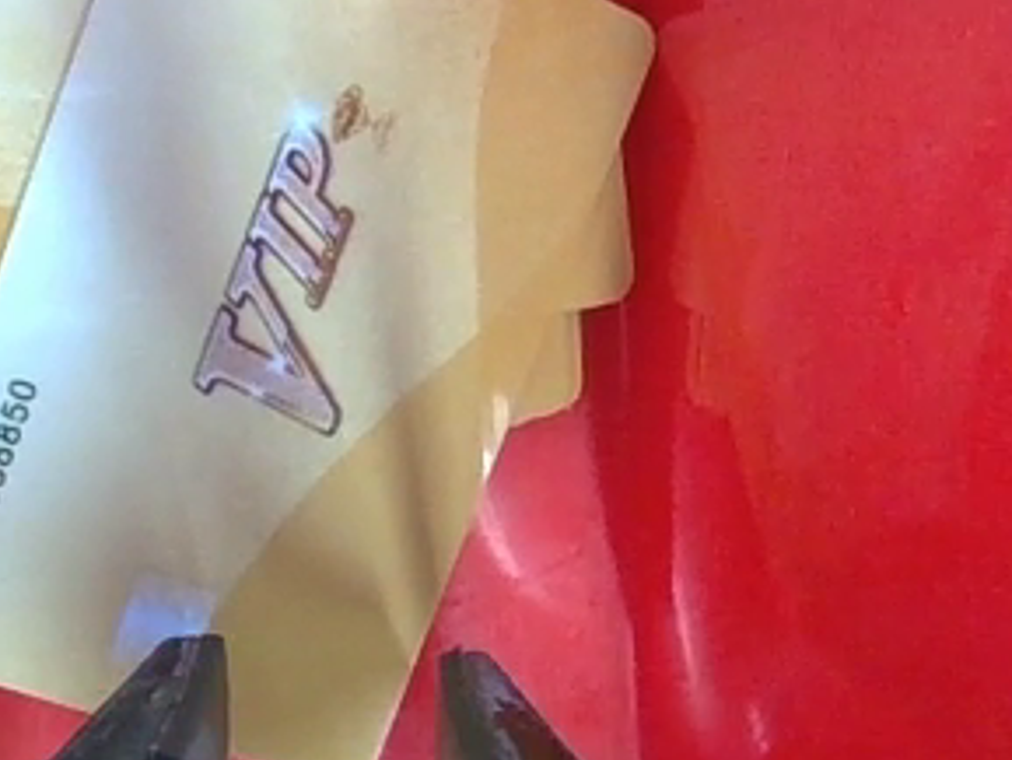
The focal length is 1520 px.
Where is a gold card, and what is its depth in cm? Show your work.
Pixel: (351, 82)
Edge pixels: (17, 221), (495, 393)
Size in the image = sqrt((495 - 17)^2 + (393 - 221)^2) = 508 px
True size ≈ 5.0 cm
Depth = focal length * true size / size in the image = 1520 * 5.0 / 508 = 15.0 cm
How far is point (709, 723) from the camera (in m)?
0.157
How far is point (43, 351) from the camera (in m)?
0.144
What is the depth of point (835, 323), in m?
0.126
